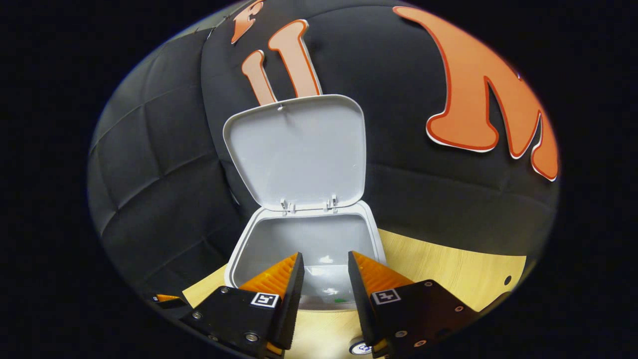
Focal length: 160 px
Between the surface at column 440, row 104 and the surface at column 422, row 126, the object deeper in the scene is the surface at column 422, row 126.
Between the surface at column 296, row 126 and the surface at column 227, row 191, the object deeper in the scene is the surface at column 227, row 191.
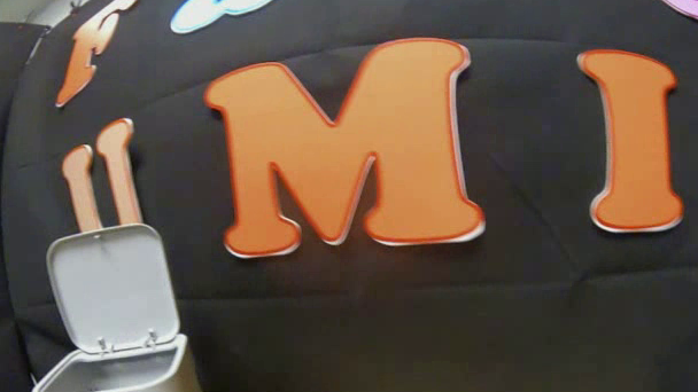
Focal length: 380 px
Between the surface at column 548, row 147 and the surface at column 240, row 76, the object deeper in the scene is the surface at column 240, row 76.
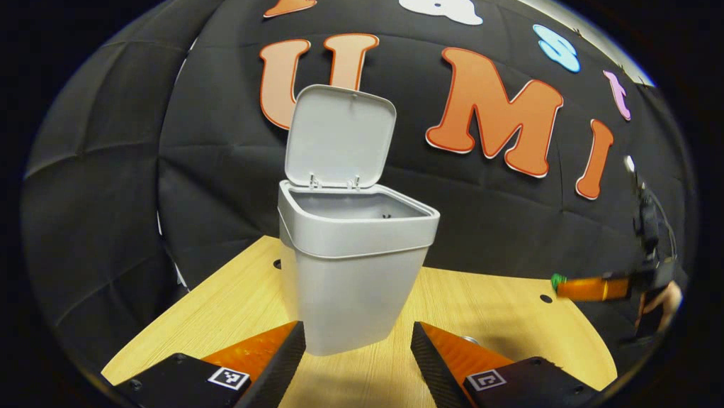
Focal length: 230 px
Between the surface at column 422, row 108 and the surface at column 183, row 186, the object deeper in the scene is the surface at column 183, row 186.
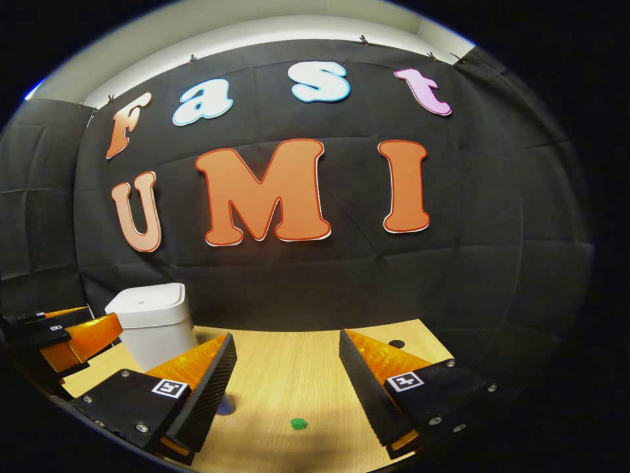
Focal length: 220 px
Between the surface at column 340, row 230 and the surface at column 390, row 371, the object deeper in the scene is the surface at column 340, row 230.
